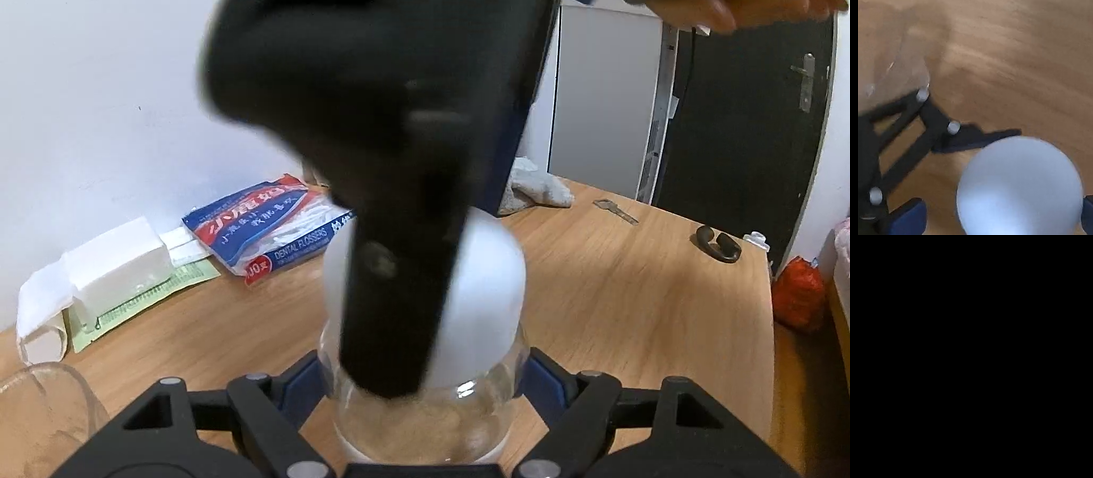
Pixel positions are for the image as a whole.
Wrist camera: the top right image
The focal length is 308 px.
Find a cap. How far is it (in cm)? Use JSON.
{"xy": [1019, 196], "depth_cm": 13.1}
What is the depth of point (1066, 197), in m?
0.133
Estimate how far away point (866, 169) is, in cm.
15.4
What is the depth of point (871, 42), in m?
0.231
